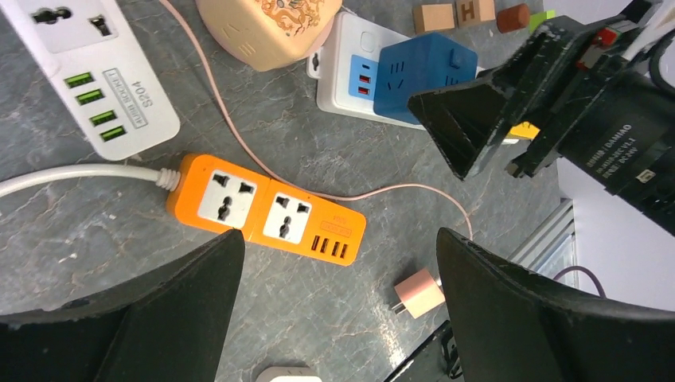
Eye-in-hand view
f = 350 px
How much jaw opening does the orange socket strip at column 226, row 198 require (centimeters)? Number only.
4.8
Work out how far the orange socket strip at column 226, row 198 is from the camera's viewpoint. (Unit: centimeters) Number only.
24.1
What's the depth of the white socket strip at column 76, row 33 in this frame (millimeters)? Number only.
181
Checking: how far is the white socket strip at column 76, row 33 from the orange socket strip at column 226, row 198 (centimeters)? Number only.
12.2
